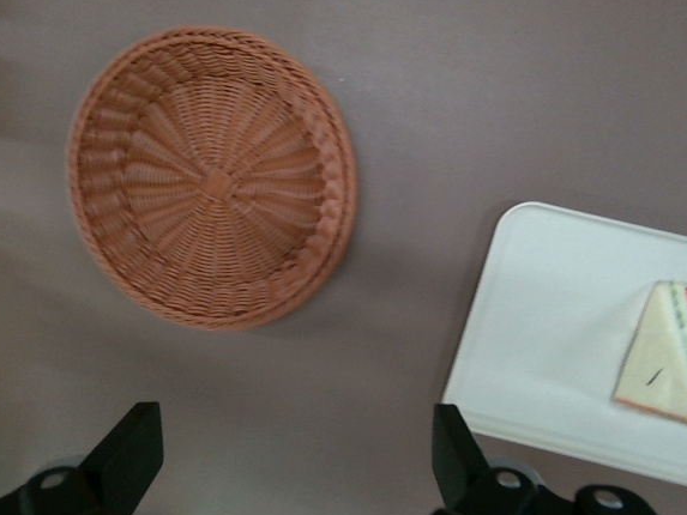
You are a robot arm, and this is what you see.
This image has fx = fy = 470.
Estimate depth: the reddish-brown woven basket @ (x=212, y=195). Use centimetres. approximately 49.1 centimetres
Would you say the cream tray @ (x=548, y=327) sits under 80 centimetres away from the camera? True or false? true
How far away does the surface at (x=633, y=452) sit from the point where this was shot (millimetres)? approximately 528 millimetres
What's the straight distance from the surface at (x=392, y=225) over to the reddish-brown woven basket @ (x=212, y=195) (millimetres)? approximately 193 millimetres
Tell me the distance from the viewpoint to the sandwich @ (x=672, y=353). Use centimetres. approximately 49.9 centimetres
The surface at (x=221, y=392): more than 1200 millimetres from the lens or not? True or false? false
